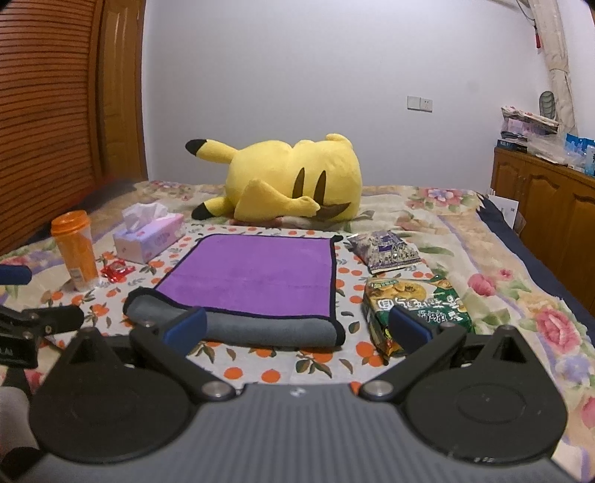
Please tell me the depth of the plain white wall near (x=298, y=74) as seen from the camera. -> 1.51 meters
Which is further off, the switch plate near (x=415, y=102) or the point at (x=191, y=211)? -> the switch plate near (x=415, y=102)
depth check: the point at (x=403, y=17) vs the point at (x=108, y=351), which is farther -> the point at (x=403, y=17)
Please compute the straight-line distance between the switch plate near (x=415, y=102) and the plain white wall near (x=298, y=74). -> 0.76 meters
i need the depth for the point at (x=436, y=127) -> 1.50 meters
